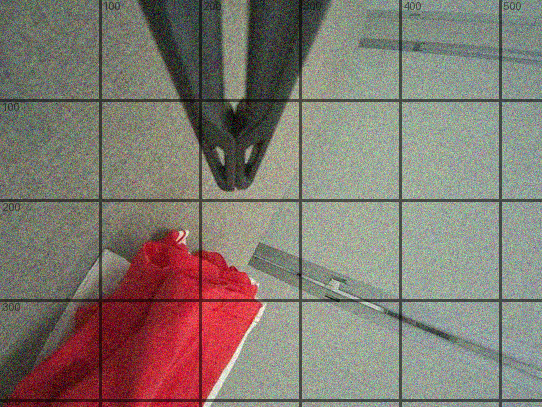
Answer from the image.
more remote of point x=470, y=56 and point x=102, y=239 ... Point x=470, y=56
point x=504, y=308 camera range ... 56 cm
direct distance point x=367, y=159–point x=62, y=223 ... 74 cm
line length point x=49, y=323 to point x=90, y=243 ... 6 cm
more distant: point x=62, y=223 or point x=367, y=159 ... Point x=367, y=159
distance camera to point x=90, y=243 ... 17 cm
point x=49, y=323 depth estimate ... 16 cm
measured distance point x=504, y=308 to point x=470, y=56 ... 76 cm
